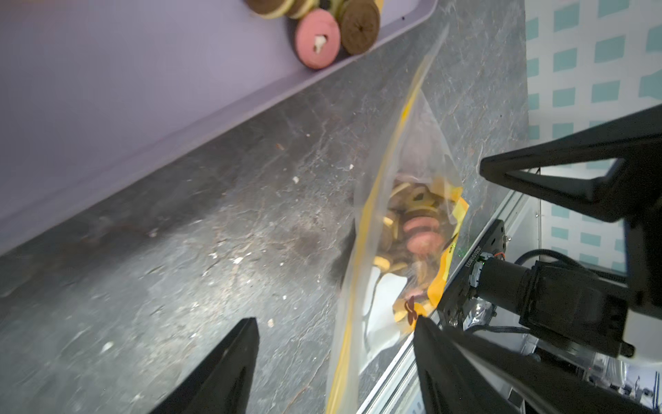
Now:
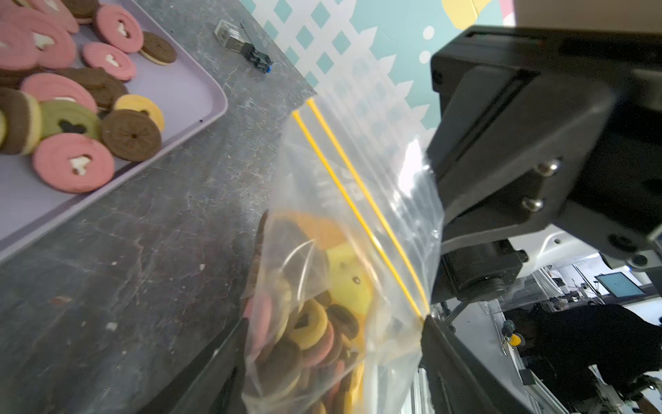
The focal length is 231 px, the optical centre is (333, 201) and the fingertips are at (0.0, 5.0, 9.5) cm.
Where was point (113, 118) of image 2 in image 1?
[356, 6]
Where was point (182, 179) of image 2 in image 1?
[366, 80]
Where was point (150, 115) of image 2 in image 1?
[378, 10]
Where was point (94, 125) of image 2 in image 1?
[337, 5]
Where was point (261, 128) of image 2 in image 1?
[447, 45]
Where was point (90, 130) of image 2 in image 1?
[333, 9]
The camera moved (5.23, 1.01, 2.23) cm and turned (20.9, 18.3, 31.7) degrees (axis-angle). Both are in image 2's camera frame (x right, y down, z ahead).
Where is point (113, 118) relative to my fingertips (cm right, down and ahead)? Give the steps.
Match in image 1: (356, 6)
Lens distortion: small
With the camera's turn undone = (356, 6) rotated by (-20.9, -18.3, -31.7) degrees = (213, 141)
Parallax in x = 213 - 113 = 100 px
Pixels from centre = 213 - 333 = -120 px
Depth = (focal length * move right - pixels from centre * move ahead) / parallax = (231 * 5.23 - (-120) * 2.23) / 100 = (1208.13 - (-267.6)) / 100 = 1475.73 / 100 = 14.8 cm
Right of the camera: about -14.1 cm
Down from the camera: about -4.9 cm
From the fingertips = (right, down, depth) - fingertips = (-14.1, -4.9, 14.8) - (0.0, 5.0, 9.5) = (-14.1, -9.9, 5.3) cm
Between the fingers? no
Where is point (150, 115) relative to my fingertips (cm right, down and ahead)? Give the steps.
Match in image 1: (378, 10)
Lens distortion: small
With the camera's turn undone = (378, 10) rotated by (-20.9, -18.3, -31.7) degrees = (234, 137)
Parallax in x = 234 - 150 = 84 px
Pixels from centre = 234 - 333 = -99 px
Depth = (focal length * move right - pixels from centre * move ahead) / parallax = (231 * 5.23 - (-99) * 2.23) / 84 = (1208.13 - (-220.77)) / 84 = 1428.9 / 84 = 17.0 cm
Right of the camera: about -13.5 cm
Down from the camera: about -5.9 cm
From the fingertips = (right, down, depth) - fingertips = (-13.5, -5.9, 17.0) - (0.0, 5.0, 9.5) = (-13.5, -10.9, 7.5) cm
Between the fingers? no
